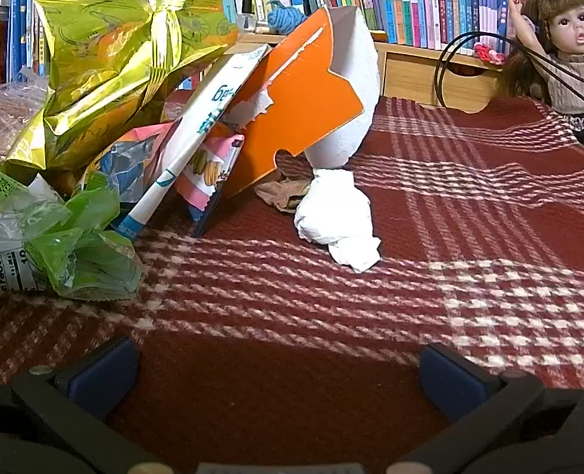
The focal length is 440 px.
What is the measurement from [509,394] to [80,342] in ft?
0.475

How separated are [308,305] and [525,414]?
0.383 ft

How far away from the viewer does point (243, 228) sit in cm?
23.7

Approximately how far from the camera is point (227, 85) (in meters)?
0.219

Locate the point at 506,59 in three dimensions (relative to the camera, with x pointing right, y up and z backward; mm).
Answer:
(297, 245, -526)

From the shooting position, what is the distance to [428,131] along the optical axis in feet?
1.501

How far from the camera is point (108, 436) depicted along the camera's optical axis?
64mm

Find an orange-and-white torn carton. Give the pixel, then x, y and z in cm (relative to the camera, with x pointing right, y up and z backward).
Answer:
(311,100), at (0.9, 6.3, -19.9)

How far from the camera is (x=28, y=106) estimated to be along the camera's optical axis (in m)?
0.264

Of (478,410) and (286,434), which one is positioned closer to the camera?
(478,410)

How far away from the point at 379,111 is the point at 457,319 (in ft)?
1.276

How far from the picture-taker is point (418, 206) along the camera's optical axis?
0.278 m

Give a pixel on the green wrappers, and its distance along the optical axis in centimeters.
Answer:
[19,242], 14.8 centimeters

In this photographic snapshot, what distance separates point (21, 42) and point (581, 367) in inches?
32.02

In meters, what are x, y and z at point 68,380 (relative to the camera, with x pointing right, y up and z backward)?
(-0.051, -0.033, -0.089)

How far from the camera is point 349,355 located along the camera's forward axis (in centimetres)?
15.7

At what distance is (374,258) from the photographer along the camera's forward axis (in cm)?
20.9

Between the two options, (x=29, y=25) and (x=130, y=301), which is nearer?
(x=130, y=301)

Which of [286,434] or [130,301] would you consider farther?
[130,301]

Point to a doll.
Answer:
[578,52]

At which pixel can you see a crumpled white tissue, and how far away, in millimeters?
(337,219), 213 millimeters
